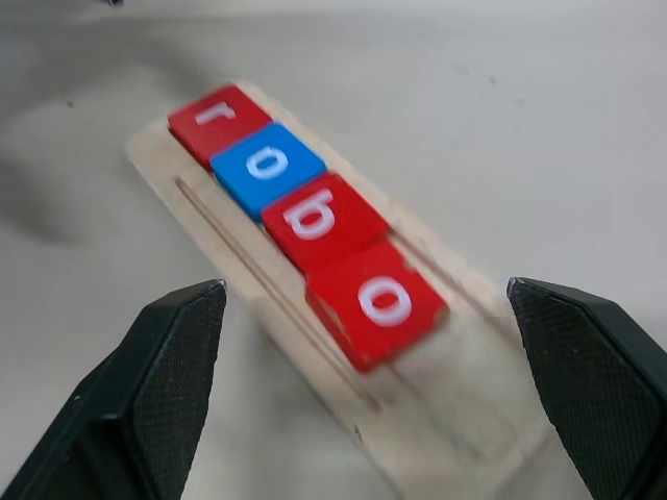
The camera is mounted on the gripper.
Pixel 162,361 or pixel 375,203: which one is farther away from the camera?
pixel 375,203
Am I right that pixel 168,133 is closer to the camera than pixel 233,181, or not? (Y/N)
N
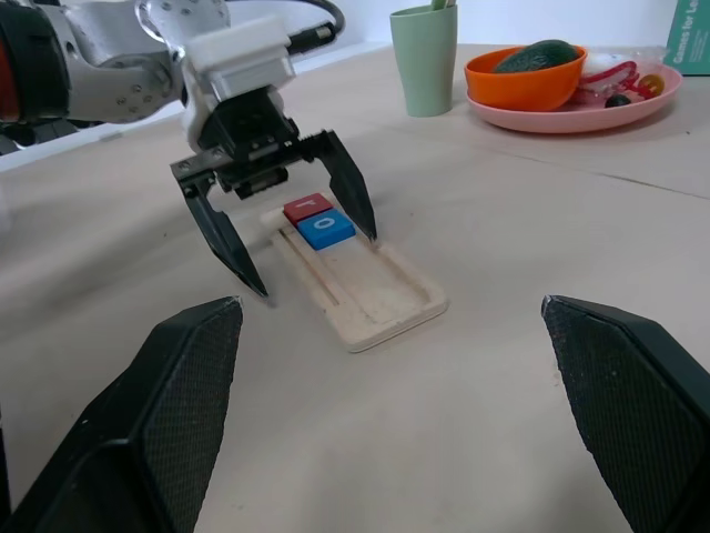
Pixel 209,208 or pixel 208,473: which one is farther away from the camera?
pixel 209,208
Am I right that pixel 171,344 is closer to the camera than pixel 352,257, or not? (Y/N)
Y
